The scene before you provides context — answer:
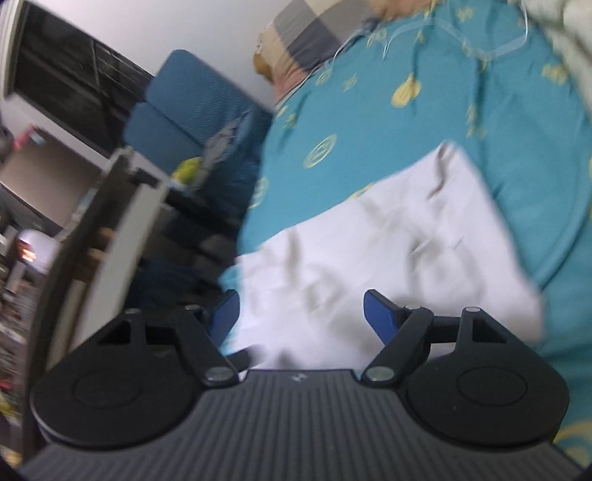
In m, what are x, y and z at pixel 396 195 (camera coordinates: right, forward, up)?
(0.104, 0.287, 0.037)

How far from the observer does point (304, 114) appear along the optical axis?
0.68 meters

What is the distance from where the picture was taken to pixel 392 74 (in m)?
0.47

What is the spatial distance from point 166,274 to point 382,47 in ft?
4.18

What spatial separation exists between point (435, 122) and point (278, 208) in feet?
1.08

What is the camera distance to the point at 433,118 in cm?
33.2

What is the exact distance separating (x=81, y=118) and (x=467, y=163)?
2.28 meters

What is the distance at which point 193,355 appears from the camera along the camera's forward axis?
0.205 feet

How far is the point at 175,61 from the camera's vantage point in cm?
109.5

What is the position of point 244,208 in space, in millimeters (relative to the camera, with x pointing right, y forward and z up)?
(-263, 1267, 97)

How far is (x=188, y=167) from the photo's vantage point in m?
1.22

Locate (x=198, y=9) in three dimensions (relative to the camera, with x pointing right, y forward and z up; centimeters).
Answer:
(-47.6, 90.3, 102.1)

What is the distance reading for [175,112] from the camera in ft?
4.15

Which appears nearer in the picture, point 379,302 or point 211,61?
point 379,302

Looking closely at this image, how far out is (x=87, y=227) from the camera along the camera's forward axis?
0.63m

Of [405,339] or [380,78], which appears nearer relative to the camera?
[405,339]

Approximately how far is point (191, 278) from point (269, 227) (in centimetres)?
97.7

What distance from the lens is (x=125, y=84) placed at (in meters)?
1.26

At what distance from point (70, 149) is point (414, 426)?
2.44 m

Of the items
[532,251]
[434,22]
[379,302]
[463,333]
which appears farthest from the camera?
[434,22]

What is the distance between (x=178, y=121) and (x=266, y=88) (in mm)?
504

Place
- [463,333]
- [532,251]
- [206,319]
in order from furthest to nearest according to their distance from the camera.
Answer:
1. [532,251]
2. [206,319]
3. [463,333]

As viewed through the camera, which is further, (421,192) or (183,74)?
(183,74)
